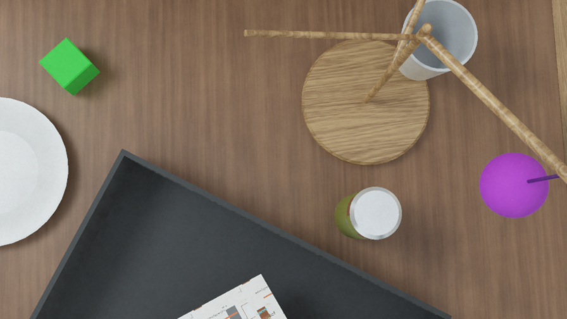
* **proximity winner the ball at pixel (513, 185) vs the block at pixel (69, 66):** The ball.
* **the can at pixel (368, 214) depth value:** 64.7 centimetres.
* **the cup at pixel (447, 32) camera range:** 74.2 centimetres.
